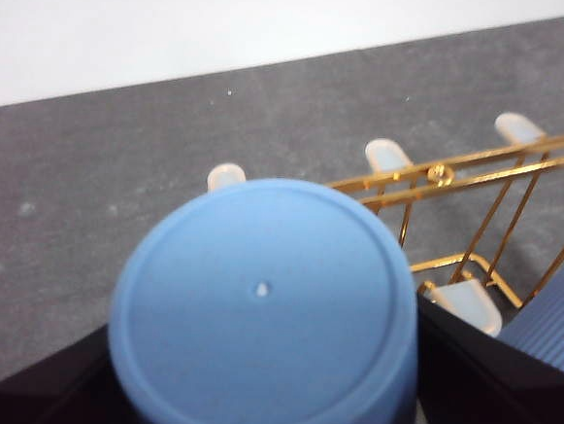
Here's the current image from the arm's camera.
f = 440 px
The rack at (470, 167) lies at roughly 23.3 centimeters from the camera.
The rack at (470, 167) lies at a distance from the spot at (87, 25) of about 44.5 centimeters.
In this image, the depth of the spot at (402, 76) is roughly 58.6 centimeters.
Given the spot at (87, 25) and the spot at (20, 375), the farther one from the lens is the spot at (87, 25).
